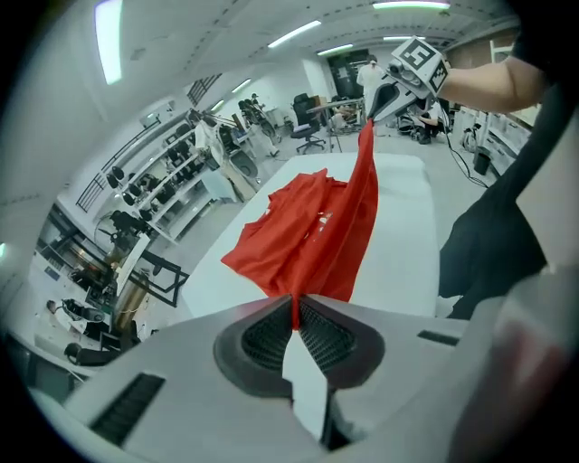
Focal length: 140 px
Question: the depth at the point at (217, 307) in cm? Number only.
Answer: 29.0

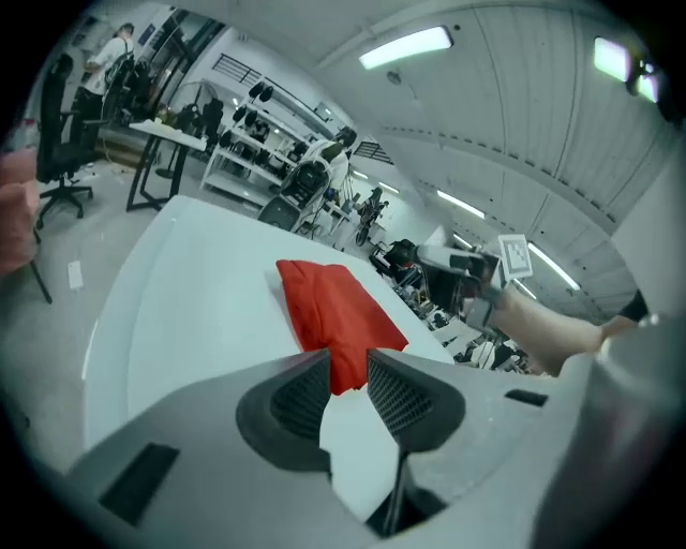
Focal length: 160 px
Question: the depth at the point at (437, 165) in cm? Number only.
Answer: 288.4

